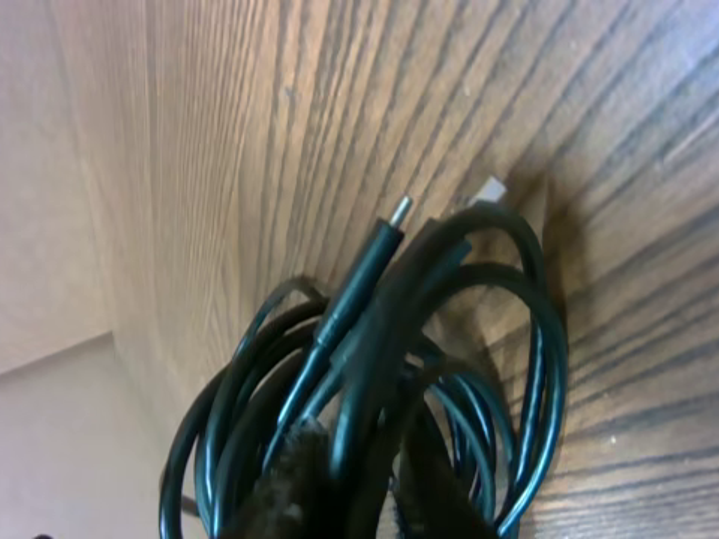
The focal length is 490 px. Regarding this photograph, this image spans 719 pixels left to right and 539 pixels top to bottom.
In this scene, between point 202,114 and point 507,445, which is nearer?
point 507,445

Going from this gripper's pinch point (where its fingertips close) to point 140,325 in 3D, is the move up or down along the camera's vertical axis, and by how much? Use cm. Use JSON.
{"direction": "down", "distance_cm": 3.2}

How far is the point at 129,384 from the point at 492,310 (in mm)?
830

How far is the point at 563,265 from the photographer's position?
110mm

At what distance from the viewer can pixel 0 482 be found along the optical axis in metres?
0.714

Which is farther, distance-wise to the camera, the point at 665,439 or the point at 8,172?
the point at 8,172

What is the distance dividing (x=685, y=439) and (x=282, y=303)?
173 millimetres

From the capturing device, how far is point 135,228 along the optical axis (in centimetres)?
41.5

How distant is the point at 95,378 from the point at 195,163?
68.7 cm

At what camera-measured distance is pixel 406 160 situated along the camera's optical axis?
136 mm

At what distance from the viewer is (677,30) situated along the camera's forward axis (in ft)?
0.254

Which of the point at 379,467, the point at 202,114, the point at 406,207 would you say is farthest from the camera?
the point at 202,114

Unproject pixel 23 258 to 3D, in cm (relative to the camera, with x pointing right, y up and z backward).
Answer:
(-36.9, 1.2, -53.9)

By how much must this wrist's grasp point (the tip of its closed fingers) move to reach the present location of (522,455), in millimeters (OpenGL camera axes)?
(42, -17, -37)

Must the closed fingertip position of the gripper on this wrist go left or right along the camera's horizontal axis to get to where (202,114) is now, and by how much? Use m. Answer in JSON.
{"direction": "left", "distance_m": 0.075}

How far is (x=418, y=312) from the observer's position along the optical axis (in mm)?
94

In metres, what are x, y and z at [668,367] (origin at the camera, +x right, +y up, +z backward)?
(0.065, -0.021, -0.100)

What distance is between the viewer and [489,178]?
11.7cm

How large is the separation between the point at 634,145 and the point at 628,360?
48 mm

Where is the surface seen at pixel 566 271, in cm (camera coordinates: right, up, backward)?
(4.8, -0.1, -11.0)

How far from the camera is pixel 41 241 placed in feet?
1.761

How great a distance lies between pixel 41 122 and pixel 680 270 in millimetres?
490

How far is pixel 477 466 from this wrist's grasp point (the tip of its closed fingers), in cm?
6.2

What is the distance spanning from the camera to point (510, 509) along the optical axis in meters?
0.136

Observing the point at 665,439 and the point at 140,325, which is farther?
the point at 140,325

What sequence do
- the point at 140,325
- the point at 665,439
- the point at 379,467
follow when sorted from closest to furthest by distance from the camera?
1. the point at 379,467
2. the point at 665,439
3. the point at 140,325

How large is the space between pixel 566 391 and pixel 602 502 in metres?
0.036
